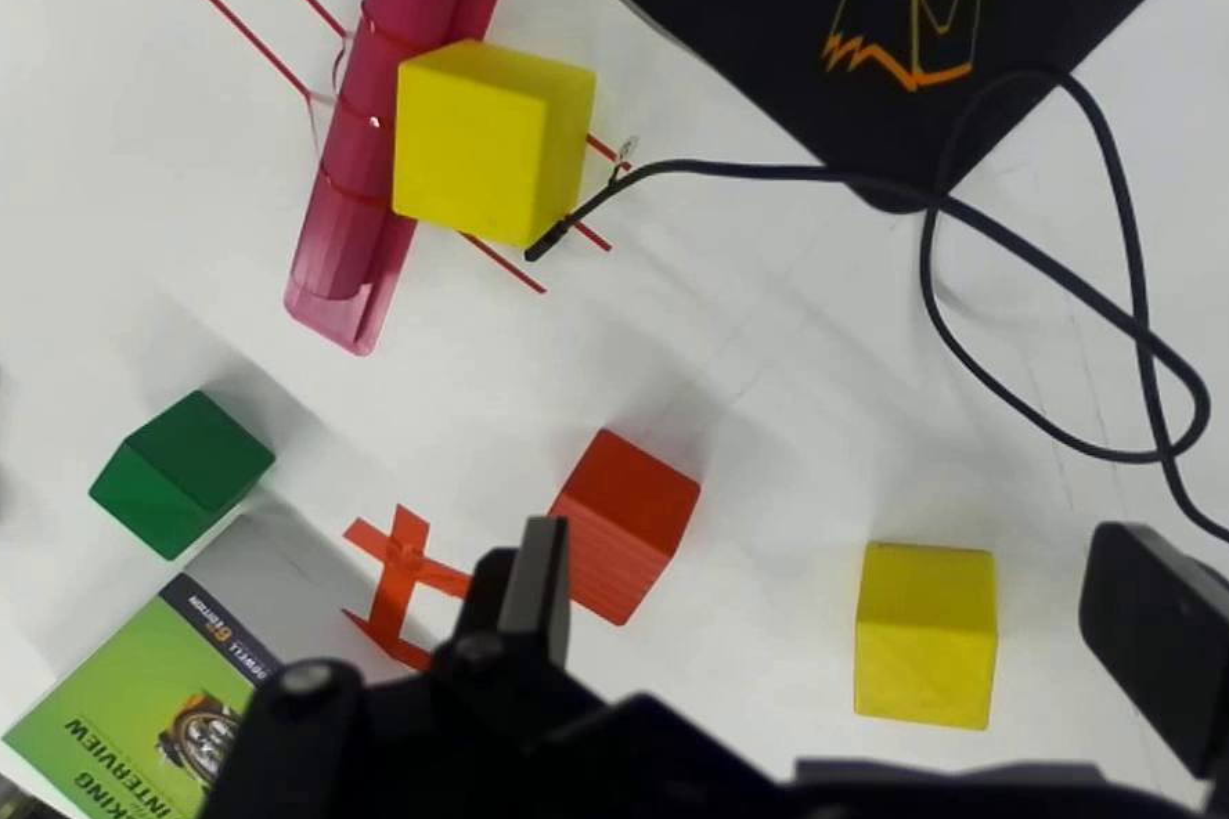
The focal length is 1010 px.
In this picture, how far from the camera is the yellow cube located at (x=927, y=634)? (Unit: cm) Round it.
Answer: 37cm
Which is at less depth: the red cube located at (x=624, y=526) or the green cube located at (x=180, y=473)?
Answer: the red cube
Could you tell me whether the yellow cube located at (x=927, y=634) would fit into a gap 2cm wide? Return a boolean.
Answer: false
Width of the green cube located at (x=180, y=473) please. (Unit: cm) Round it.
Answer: 7cm
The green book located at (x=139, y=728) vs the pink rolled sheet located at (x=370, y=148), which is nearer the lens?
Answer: the pink rolled sheet
